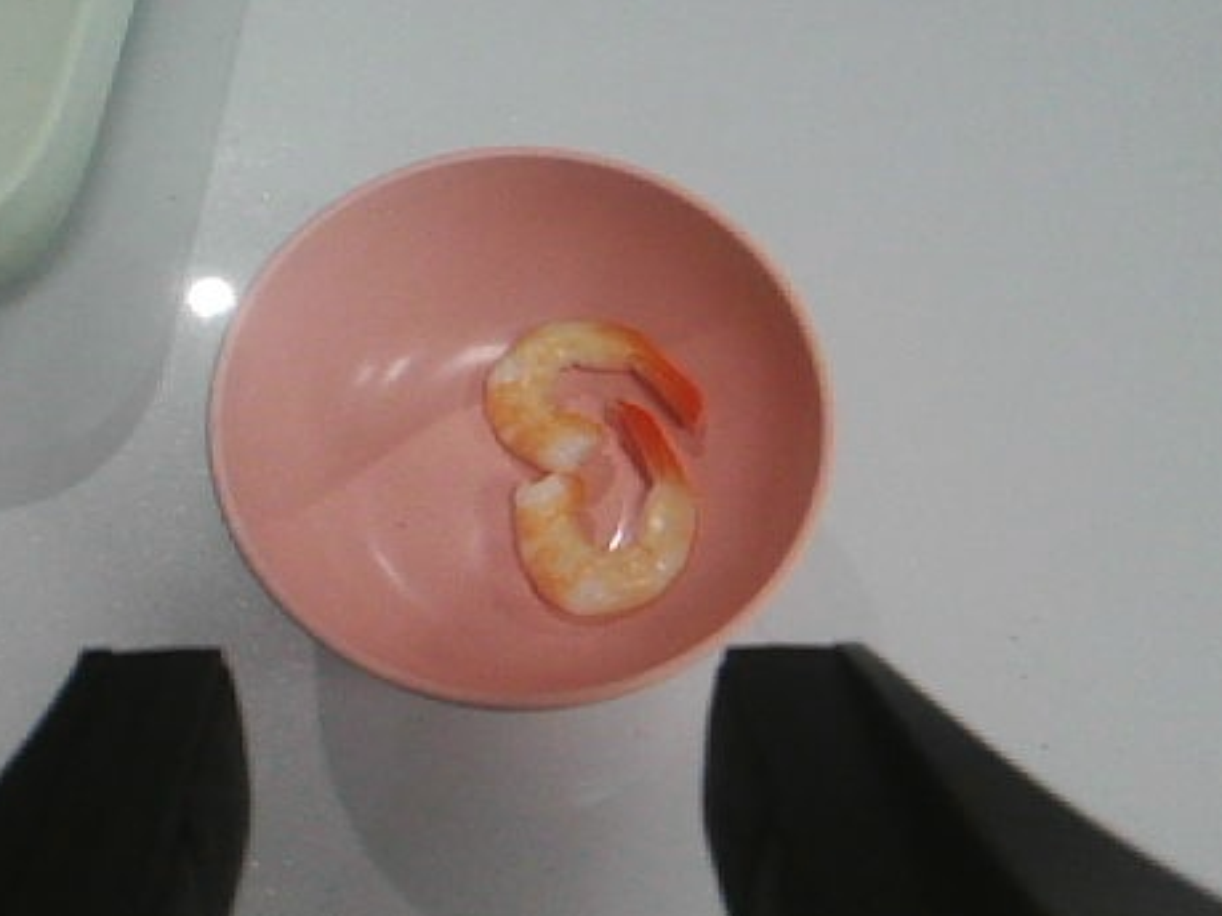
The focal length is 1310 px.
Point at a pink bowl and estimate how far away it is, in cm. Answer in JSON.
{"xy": [366, 477], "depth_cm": 33.0}
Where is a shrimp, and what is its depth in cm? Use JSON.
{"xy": [579, 576], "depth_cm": 31.4}
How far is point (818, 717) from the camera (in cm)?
10.1
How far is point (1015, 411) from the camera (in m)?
0.34
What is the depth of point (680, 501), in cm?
31.9
